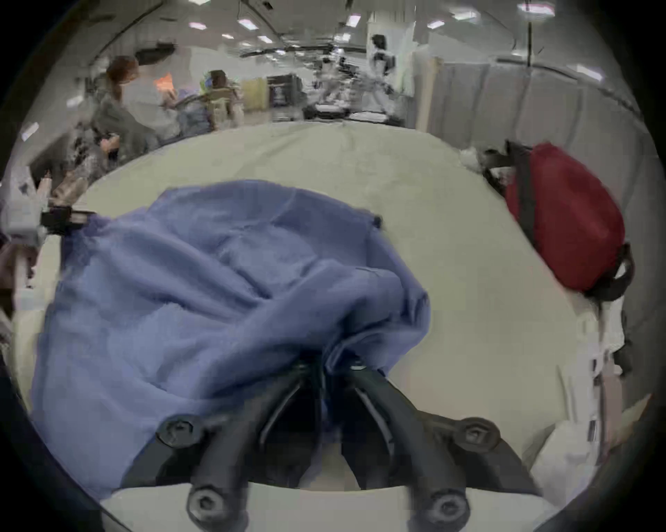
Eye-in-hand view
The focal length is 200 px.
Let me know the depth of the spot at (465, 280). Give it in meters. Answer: About 0.160 m from the camera.
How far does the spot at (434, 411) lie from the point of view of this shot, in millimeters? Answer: About 89 mm from the camera.
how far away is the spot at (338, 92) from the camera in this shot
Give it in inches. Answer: The spot at (338, 92) sits about 98.6 in away.
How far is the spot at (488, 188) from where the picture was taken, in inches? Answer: About 13.3 in from the camera.
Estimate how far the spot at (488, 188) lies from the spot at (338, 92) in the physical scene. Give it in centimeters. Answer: About 353.5 cm apart.
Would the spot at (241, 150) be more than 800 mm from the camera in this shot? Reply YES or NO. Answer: NO
